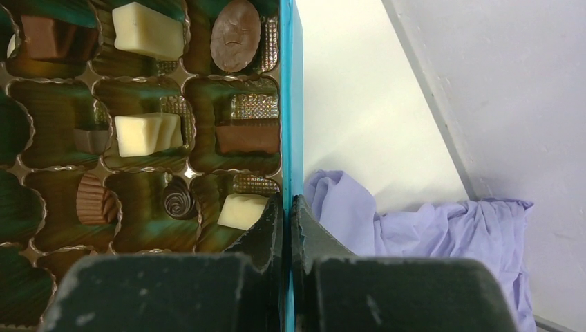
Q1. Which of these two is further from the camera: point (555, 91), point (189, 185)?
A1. Point (555, 91).

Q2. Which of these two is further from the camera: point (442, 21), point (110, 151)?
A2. Point (442, 21).

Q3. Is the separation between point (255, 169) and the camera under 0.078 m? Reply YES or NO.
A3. NO.

